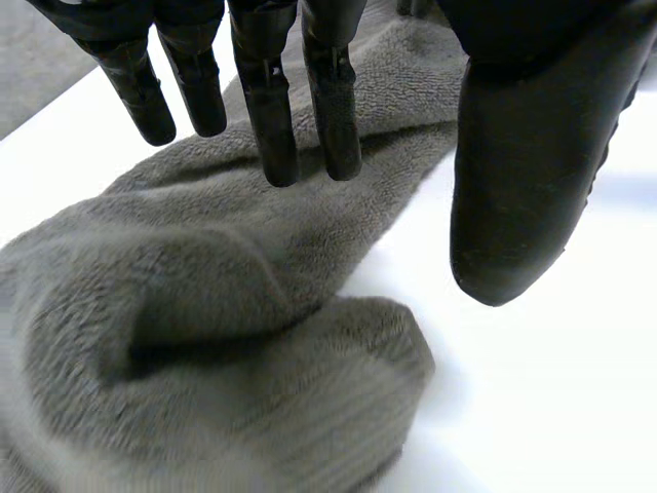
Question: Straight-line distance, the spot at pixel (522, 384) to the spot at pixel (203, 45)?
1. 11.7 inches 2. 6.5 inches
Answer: 2

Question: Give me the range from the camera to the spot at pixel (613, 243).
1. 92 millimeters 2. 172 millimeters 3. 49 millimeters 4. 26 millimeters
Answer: 2

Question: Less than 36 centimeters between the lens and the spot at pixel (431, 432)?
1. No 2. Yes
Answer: 2

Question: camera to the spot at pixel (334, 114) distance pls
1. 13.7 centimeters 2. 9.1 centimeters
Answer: 1

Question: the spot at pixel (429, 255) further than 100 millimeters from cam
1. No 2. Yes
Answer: 2

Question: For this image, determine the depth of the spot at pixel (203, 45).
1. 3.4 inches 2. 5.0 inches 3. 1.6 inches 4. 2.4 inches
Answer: 2

